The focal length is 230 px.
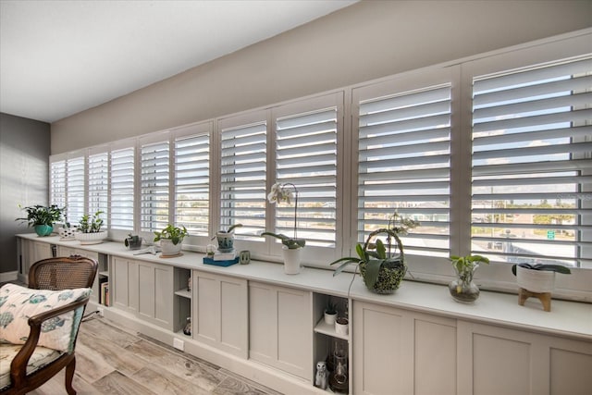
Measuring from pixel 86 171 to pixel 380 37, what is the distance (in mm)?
4472

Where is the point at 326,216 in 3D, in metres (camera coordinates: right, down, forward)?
(0.24, 0.15, 1.82)

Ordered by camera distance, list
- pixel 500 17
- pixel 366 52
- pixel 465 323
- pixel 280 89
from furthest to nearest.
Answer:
pixel 280 89, pixel 366 52, pixel 500 17, pixel 465 323

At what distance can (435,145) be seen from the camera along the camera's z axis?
58.2 inches

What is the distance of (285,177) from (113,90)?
2.94 metres

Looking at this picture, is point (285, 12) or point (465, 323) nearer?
point (465, 323)

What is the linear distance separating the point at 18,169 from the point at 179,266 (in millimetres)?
4326

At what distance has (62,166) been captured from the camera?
4.10m

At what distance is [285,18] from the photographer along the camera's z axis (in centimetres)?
194

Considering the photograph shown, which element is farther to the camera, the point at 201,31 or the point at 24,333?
the point at 201,31

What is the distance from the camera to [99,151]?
11.4 feet

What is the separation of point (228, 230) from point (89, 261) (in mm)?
1087

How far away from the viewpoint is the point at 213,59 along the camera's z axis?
98.4 inches

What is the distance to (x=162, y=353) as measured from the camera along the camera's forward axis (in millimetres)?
2043

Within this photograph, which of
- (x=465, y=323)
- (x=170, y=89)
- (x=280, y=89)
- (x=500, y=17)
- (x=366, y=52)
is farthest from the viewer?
(x=170, y=89)

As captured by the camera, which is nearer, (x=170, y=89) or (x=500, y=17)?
(x=500, y=17)

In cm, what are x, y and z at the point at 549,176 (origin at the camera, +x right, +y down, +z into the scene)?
(137, -11, 125)

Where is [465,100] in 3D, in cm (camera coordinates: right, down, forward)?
(105, -60, 143)

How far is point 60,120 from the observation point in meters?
4.25

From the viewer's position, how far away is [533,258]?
1275 millimetres

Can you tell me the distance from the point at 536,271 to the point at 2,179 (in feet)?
21.9

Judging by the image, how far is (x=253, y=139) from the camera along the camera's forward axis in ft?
7.07

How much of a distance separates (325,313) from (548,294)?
1175 millimetres
